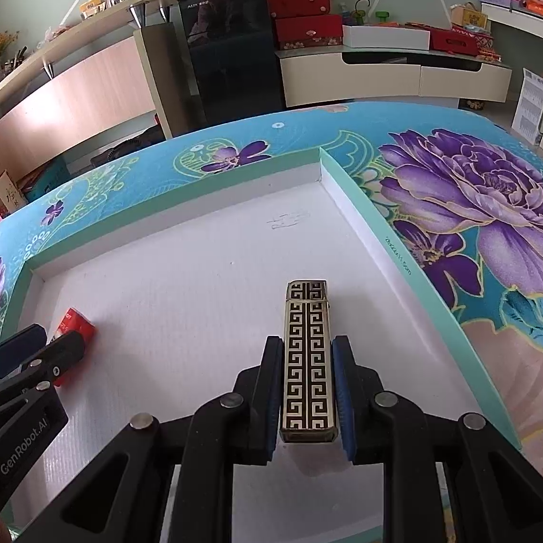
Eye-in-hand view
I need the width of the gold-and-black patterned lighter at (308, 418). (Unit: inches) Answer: about 0.7 in
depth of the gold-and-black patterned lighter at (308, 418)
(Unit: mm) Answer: about 88 mm
